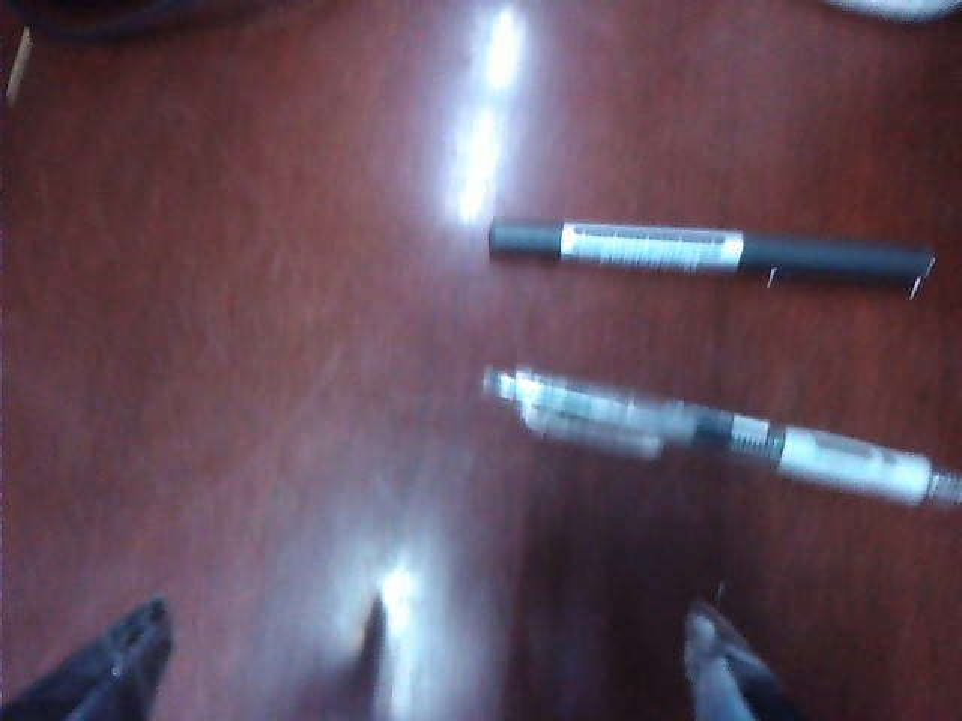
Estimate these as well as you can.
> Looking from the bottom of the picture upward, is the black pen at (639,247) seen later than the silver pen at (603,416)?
Yes
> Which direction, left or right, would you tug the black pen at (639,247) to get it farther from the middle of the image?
Right
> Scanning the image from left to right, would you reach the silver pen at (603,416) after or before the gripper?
After
